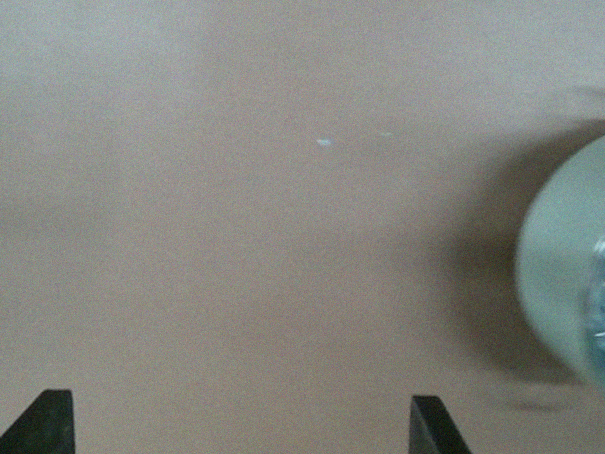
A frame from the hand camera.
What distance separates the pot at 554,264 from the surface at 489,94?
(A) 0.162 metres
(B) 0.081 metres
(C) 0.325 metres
(A)
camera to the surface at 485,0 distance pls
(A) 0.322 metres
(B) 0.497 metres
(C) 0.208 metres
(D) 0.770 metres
(B)
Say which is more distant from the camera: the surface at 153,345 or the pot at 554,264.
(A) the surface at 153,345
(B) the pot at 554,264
(A)
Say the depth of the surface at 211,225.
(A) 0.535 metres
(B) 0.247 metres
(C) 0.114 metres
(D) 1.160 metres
(A)
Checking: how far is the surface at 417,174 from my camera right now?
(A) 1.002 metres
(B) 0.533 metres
(B)
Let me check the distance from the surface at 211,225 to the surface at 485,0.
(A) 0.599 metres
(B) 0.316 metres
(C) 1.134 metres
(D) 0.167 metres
(B)
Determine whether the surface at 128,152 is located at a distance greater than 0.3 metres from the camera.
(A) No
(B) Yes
(B)
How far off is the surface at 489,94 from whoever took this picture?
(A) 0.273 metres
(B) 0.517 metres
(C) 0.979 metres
(B)
